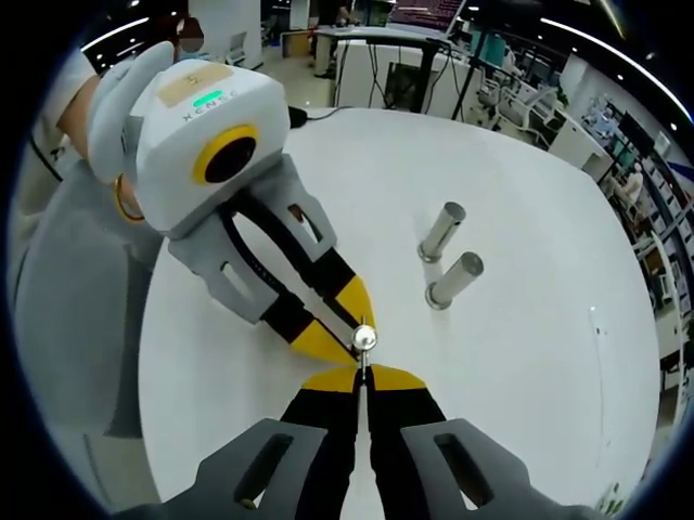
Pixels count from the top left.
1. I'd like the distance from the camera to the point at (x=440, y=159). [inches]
Close to 12.2 inches.
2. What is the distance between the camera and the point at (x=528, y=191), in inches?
Depth: 12.2 inches.
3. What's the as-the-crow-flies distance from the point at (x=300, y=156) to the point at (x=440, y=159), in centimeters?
My estimate is 20.6 centimeters.
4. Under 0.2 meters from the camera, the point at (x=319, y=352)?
yep
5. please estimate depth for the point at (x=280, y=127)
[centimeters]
Depth: 7.8 centimeters.
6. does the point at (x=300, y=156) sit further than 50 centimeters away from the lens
nope
